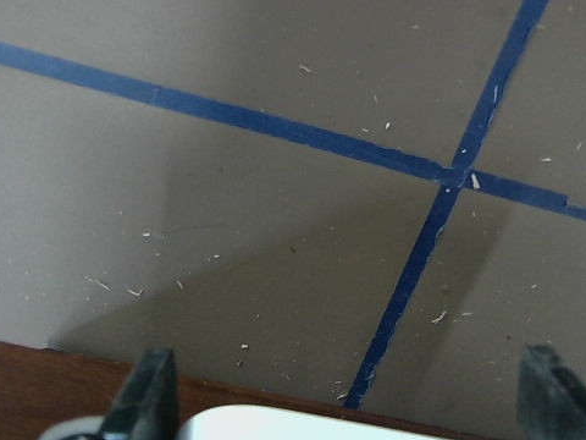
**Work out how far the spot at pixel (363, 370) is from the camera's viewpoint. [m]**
0.326 m.

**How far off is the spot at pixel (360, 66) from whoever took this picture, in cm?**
It's roughly 24.2 cm from the lens.

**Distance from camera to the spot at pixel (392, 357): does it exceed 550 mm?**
No.

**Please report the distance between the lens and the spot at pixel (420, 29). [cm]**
23.3 cm, roughly.

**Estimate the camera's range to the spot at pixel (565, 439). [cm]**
Around 11.6 cm.

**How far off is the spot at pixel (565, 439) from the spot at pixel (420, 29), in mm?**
They're about 170 mm apart.

